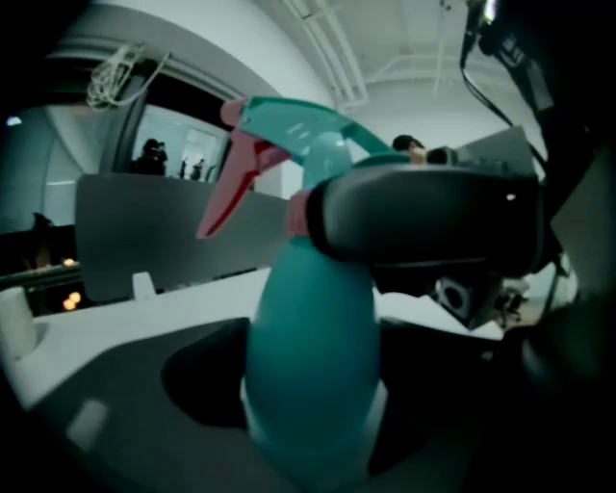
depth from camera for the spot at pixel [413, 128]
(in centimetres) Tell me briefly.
Maybe 131.3 centimeters.
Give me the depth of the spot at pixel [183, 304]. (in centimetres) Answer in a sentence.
The camera is 21.2 centimeters from the spot at pixel [183, 304].
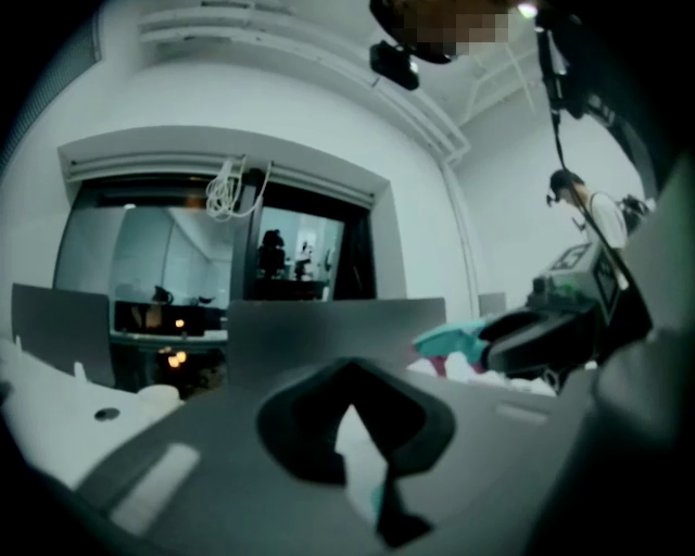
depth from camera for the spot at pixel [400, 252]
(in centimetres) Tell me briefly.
Maybe 88.6 centimeters.
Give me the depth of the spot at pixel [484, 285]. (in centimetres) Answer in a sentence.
The camera is 147.0 centimeters from the spot at pixel [484, 285].
